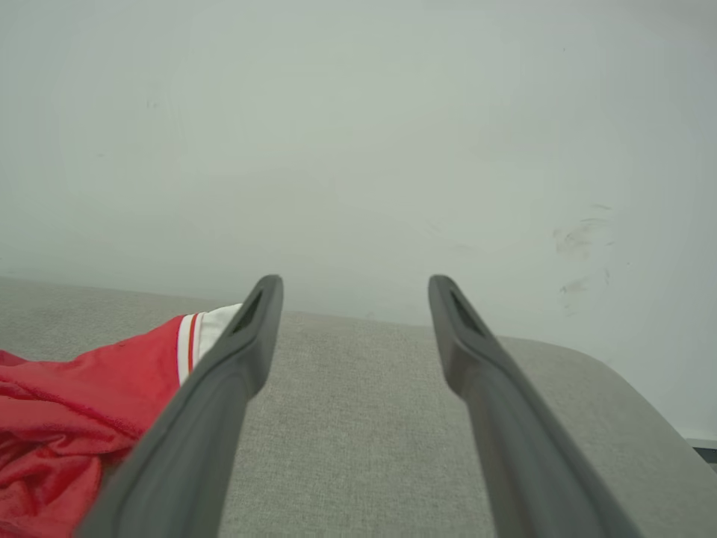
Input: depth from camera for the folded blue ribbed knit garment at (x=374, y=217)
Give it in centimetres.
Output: I can't answer that: there isn't a folded blue ribbed knit garment in the photo.
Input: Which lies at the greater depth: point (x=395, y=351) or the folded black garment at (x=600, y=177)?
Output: I don't see the folded black garment anywhere in the frame.
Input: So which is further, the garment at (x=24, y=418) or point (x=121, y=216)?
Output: point (x=121, y=216)
